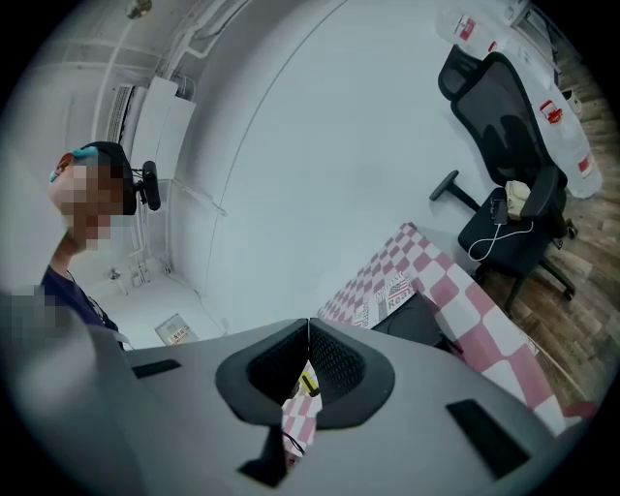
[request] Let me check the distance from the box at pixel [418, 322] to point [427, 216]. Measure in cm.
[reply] 80.1
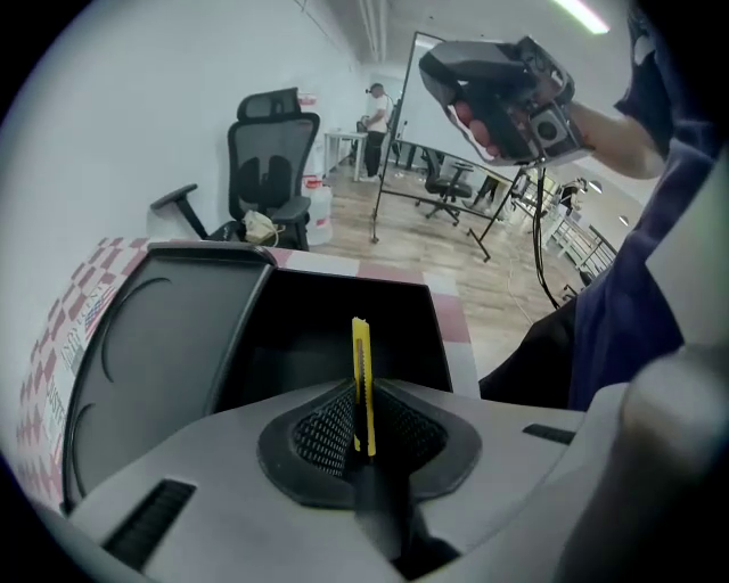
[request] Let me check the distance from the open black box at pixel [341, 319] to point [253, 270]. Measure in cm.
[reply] 8.1
